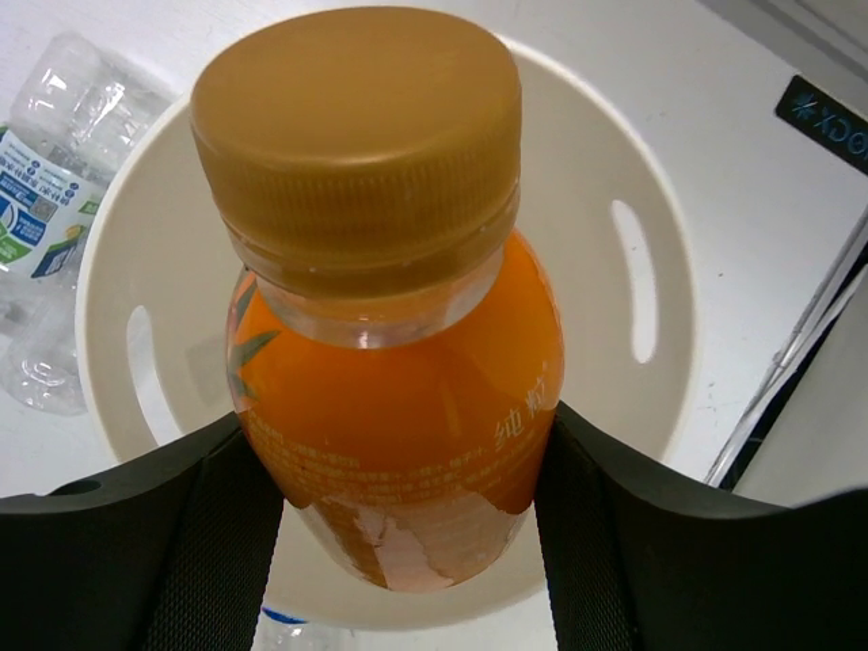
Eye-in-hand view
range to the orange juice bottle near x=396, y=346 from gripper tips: 6.9 cm
